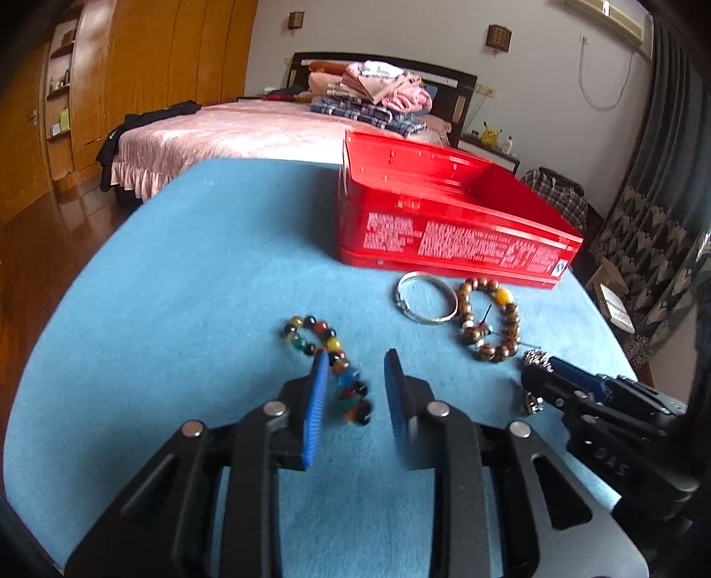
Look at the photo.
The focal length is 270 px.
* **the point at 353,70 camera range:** 107.9 centimeters
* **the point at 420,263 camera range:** 21.6 centimeters
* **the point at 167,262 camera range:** 18.4 centimeters
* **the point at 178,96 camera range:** 196.5 centimeters
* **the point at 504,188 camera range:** 34.7 centimeters
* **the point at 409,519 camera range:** 9.1 centimeters
